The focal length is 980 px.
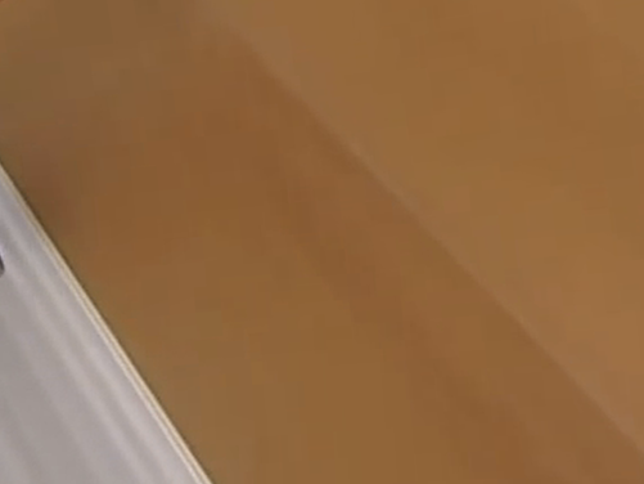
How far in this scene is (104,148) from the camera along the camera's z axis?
55.7 centimetres

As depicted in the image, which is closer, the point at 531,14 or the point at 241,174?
the point at 241,174

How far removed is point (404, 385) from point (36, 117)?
25.8cm

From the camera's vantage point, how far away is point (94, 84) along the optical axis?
0.585 m

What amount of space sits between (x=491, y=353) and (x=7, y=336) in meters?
0.258

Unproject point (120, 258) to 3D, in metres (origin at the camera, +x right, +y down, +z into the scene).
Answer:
(-0.113, 0.009, 0.540)

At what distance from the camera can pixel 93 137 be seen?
0.560 metres

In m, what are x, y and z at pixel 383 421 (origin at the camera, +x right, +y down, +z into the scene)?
(0.031, 0.092, 0.516)

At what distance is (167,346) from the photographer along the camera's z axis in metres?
0.530

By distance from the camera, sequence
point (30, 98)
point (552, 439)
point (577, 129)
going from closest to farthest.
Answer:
point (552, 439), point (30, 98), point (577, 129)

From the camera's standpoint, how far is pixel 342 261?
1.808 feet

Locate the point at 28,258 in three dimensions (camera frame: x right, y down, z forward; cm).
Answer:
(-16.1, 0.9, 52.8)

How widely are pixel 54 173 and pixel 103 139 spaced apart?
0.116 ft

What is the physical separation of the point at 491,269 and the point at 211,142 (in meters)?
0.212

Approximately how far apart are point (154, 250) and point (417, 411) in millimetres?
168

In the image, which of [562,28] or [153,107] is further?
[562,28]

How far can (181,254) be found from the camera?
547mm

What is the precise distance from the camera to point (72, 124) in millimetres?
561

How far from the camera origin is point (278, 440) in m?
0.512

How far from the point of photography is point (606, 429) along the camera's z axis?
50.0 cm

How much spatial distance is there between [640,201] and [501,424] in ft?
0.763

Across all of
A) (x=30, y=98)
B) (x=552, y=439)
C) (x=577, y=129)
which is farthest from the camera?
(x=577, y=129)
